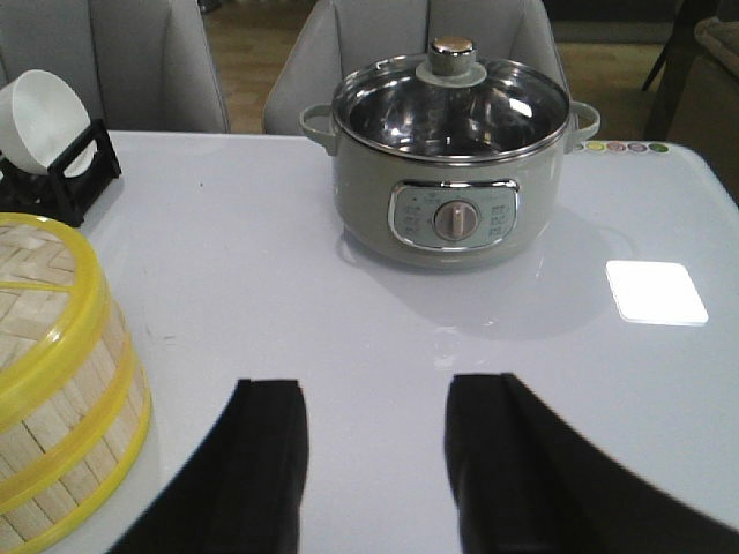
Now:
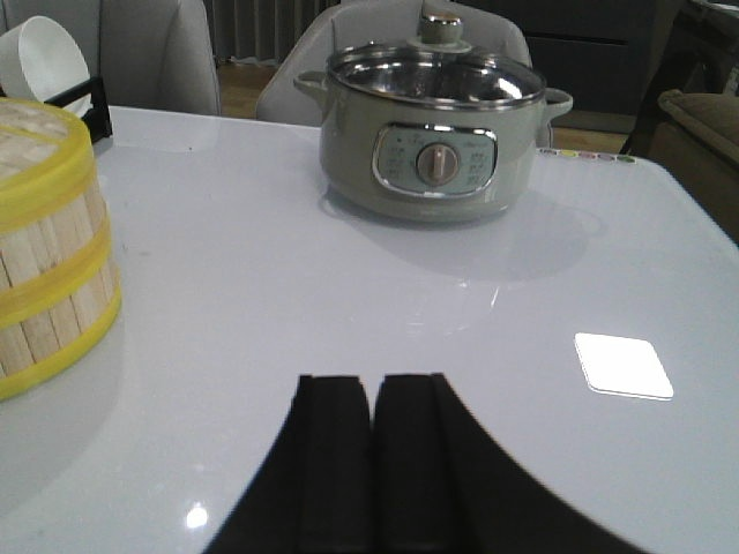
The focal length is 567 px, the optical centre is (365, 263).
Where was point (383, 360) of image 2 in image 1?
[414, 462]
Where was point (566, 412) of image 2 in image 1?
hidden
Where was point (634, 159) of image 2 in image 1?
[667, 147]
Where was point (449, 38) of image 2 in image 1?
[462, 69]
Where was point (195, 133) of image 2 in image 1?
[204, 160]
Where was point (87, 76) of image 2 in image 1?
[87, 121]
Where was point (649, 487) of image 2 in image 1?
out of view
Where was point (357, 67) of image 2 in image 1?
[362, 93]
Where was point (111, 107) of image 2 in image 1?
[116, 138]
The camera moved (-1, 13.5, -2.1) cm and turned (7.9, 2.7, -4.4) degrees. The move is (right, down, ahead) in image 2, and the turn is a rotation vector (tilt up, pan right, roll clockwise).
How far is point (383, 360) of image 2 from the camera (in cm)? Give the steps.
Same point in image 1: (414, 462)
Lens distortion: small
Without the rotation = (414, 462) rotated by (-7.9, -2.7, 4.4) degrees = (370, 557)
Parallax in y = 557 - 360 = 197 px
Pixels from centre = 557 - 263 = 294 px
Depth = (focal length * move down - pixels from centre * move ahead) / parallax = (567 * 13.5 - 294 * (-2.1)) / 197 = (7654.5 - (-617.4)) / 197 = 8271.9 / 197 = 42.0 cm
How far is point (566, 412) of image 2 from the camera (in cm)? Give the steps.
Same point in image 1: hidden, so can't triangulate
Depth by eye ~ 39.4 cm
